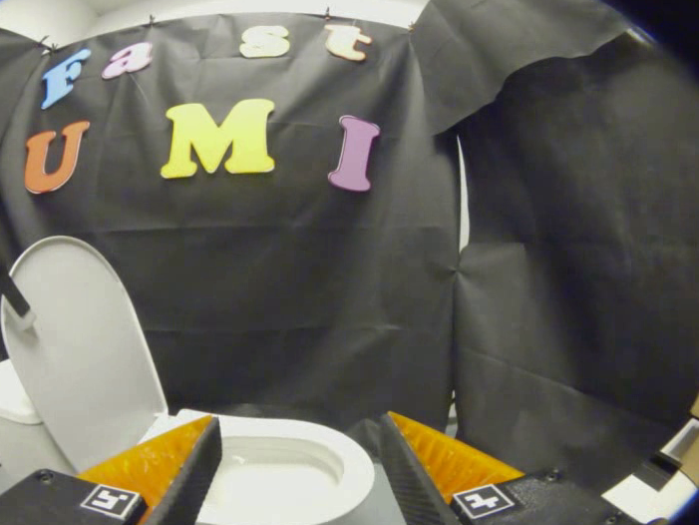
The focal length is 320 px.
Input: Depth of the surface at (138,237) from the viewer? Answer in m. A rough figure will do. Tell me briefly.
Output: Roughly 0.90 metres.
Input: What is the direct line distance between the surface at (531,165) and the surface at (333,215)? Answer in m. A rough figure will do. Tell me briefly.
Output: Estimated: 0.67 metres.
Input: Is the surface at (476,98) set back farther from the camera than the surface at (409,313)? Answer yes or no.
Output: No.
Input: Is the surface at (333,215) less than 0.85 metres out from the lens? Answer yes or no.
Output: No.
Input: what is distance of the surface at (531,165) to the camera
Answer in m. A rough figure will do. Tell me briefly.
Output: It's about 0.68 metres away.
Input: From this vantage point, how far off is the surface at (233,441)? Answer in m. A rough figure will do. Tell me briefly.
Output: About 0.49 metres.
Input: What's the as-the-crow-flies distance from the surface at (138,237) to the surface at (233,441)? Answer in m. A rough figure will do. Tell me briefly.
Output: They're about 0.81 metres apart.
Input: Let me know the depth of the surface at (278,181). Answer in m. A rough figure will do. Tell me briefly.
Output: Around 1.02 metres.
